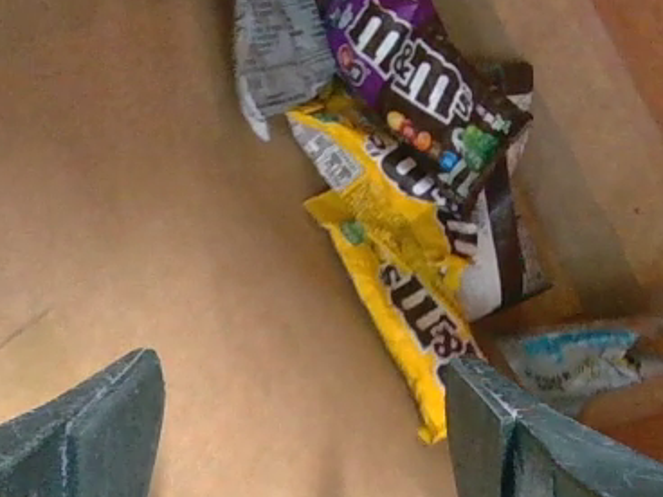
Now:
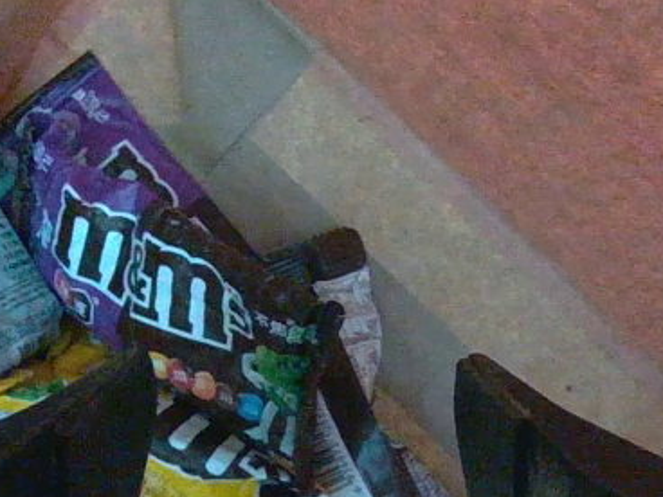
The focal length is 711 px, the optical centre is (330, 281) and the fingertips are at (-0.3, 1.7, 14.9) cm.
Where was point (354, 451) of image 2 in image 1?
[490, 207]
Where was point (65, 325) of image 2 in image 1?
[334, 81]
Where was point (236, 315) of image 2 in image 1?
[461, 104]
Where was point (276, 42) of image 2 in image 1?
out of view
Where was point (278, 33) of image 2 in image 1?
out of view
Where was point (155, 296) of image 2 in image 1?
[413, 79]
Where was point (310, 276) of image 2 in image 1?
[506, 90]
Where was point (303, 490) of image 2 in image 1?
[462, 217]
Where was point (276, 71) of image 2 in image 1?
out of view
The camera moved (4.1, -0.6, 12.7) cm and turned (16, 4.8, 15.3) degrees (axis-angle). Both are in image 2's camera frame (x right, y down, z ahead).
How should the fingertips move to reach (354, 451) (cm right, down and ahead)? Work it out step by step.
Same point in image 1: (490, 207)
Lens distortion: small
Corrected for the turn = (490, 207) rotated by (-16, -4.8, -15.3) degrees = (431, 373)
Disparity in y = 373 - 451 = -78 px
Pixels from centre = 373 - 281 = 92 px
Depth = (focal length * move down - pixels from centre * move ahead) / disparity = (711 * (-0.6) - 92 * 12.7) / (-78) = (-426.6 - 1168.4) / (-78) = -1595 / (-78) = 20.4 cm
Right of the camera = (x - centre x) * depth / focal length = (354 - 330) * 20.4 / 711 = 0.7 cm
Down from the camera = (y - centre y) * depth / focal length = (451 - 281) * 20.4 / 711 = 4.9 cm
Offset = (right, down, depth) - fingertips = (0.7, 4.9, 20.4) - (-0.3, 1.7, 14.9) = (1.0, 3.2, 5.5) cm
Between the fingers? no
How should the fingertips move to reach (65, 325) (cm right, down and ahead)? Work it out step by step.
Same point in image 1: (334, 81)
Lens distortion: small
Corrected for the turn = (334, 81) rotated by (-16, -4.8, -15.3) degrees = (250, 296)
Disparity in x = 250 - 65 = 185 px
Pixels from centre = 250 - 330 = -80 px
Depth = (focal length * move right - pixels from centre * move ahead) / disparity = (711 * 4.1 - (-80) * 12.7) / 185 = (2915.1 - (-1016)) / 185 = 3931.1 / 185 = 21.2 cm
Right of the camera = (x - centre x) * depth / focal length = (65 - 330) * 21.2 / 711 = -7.9 cm
Down from the camera = (y - centre y) * depth / focal length = (325 - 281) * 21.2 / 711 = 1.3 cm
Offset = (right, down, depth) - fingertips = (-7.9, 1.3, 21.2) - (-0.3, 1.7, 14.9) = (-7.6, -0.4, 6.3) cm
Between the fingers? no
